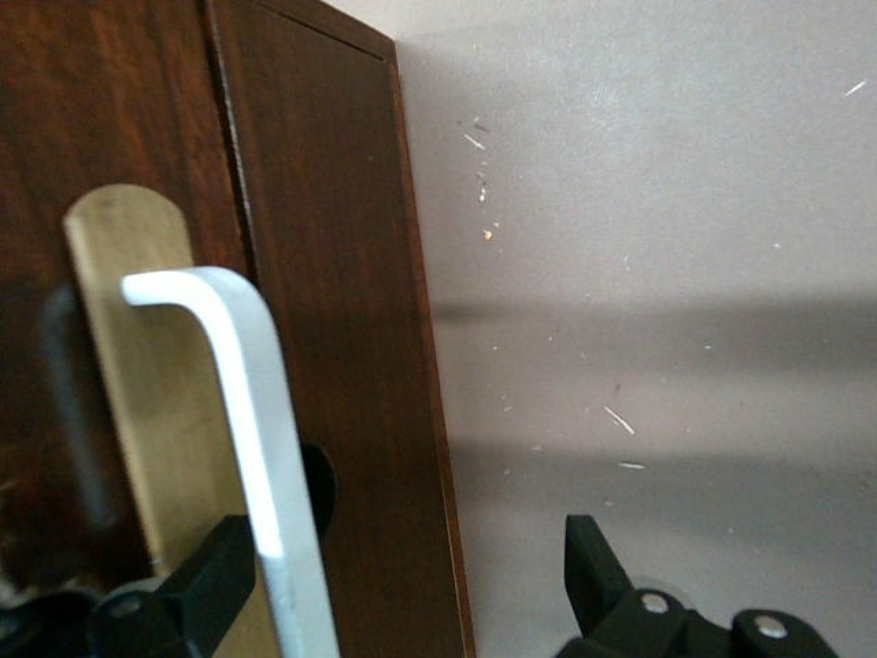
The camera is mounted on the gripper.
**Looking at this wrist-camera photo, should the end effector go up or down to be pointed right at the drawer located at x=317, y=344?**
Up.

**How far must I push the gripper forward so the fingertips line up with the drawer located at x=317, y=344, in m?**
0.030 m.

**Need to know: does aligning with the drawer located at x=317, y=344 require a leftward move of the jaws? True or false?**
True.

